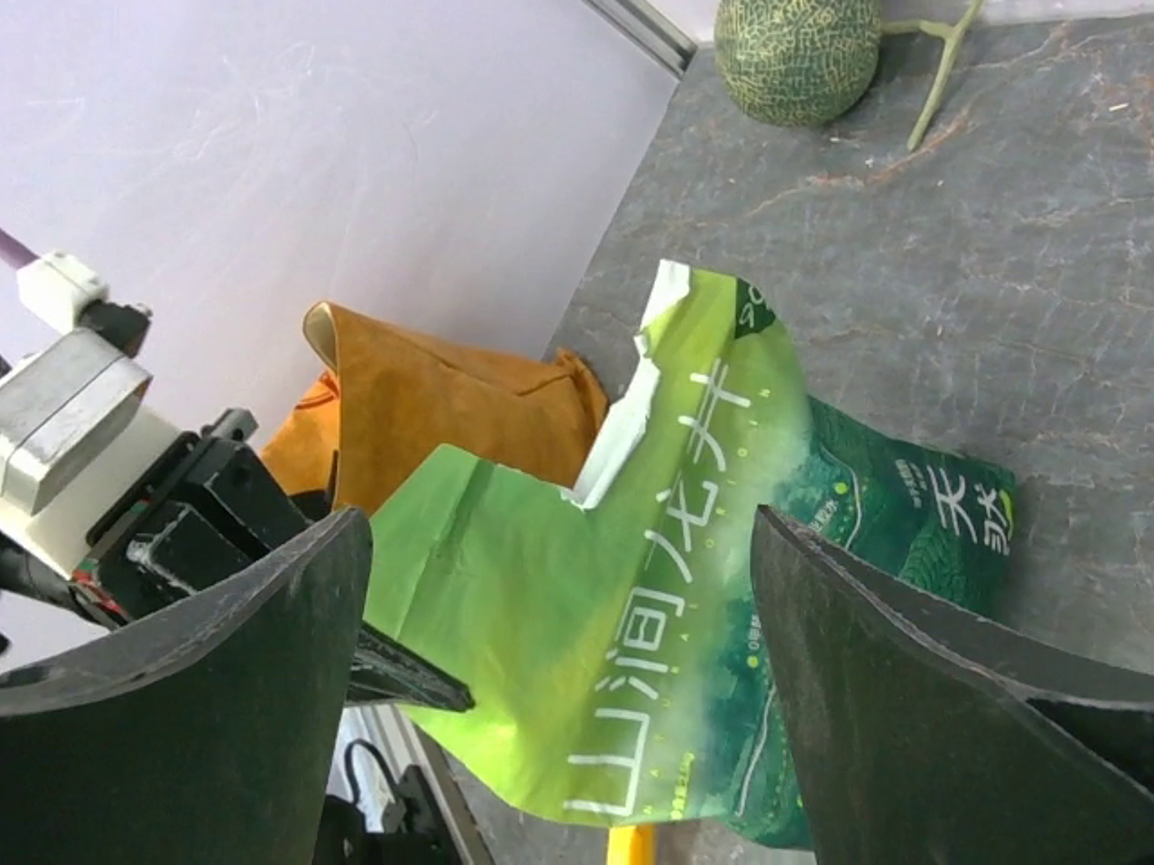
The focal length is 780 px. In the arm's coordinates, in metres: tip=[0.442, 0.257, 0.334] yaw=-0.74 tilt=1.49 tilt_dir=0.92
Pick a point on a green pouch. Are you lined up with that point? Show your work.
Green pouch: pixel (568, 593)
Where the gripper would land, going straight down: (1114, 738)
Offset right in the picture ≈ -0.099 m
Offset up in the picture ≈ 0.038 m
Picture right, in the arm's axes = (cos(yaw), sin(yaw)) = (cos(-0.74), sin(-0.74)) = (0.738, -0.674)
Picture up, in the arm's axes = (-sin(yaw), cos(yaw)) = (0.674, 0.738)
Move = offset right × picture right + offset up × picture up = -0.099 × (0.738, -0.674) + 0.038 × (0.674, 0.738) = (-0.047, 0.095) m
Target = tip + move = (0.442, 0.257) + (-0.047, 0.095) = (0.395, 0.352) m
Length of the move = √((-0.047)² + 0.095²) = 0.106 m
Lined up (within 0.02 m)? 0.106 ≥ 0.02, so no
